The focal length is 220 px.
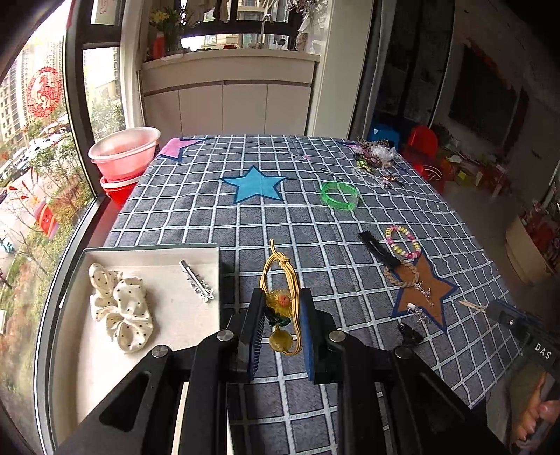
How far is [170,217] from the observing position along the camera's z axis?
0.317 m

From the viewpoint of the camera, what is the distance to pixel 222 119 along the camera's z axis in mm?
1238

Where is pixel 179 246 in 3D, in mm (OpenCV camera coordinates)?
(-123, 8, 238)

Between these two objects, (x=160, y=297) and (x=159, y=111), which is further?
(x=159, y=111)

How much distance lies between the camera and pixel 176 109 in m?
1.098

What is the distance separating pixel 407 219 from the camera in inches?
14.95

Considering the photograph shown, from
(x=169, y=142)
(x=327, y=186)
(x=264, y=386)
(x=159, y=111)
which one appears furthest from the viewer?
(x=159, y=111)

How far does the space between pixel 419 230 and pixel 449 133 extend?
2663 mm

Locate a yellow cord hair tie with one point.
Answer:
[280, 277]

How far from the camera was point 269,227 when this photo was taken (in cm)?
32.2

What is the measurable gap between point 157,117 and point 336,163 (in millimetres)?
1286

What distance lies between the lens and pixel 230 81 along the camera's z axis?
105.6 cm

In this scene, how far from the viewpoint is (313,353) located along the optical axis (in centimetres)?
6.9

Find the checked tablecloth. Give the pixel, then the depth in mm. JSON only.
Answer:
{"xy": [210, 210], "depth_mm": 332}

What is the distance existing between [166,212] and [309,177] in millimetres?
288

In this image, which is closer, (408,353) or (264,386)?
(408,353)

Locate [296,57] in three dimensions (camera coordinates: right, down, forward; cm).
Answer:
(8.5, -111.8, 97.7)

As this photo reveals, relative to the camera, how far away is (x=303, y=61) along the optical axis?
39.72 inches

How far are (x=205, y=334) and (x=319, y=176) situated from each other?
369mm
